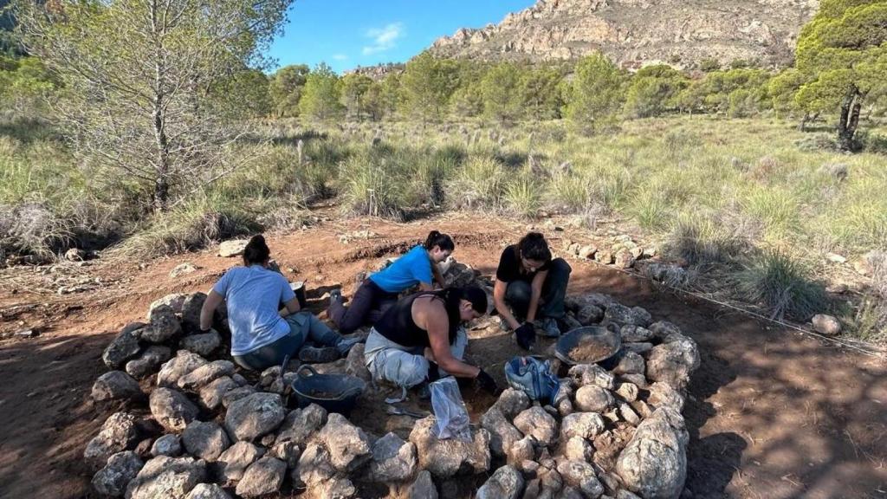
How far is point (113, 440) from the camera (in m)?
2.17
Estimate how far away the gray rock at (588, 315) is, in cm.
370.3
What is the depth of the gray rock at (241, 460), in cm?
209.2
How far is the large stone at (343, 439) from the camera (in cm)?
210.0
